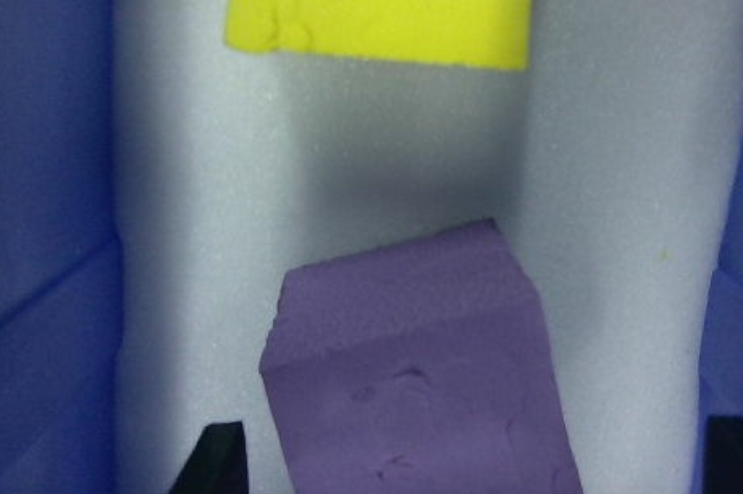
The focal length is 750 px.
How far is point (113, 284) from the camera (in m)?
0.209
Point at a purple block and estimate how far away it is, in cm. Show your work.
Location: (432, 410)
Opposite edges: (281, 444), (553, 374)
Size in pixels = sqrt((553 - 281)^2 + (444 - 374)^2) = 281 px
Actual size ≈ 5.9 cm
Distance from the camera = focal length * actual size / size in pixels = 750 * 5.9 / 281 = 15.7 cm
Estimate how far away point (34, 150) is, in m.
0.168
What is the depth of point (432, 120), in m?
0.210
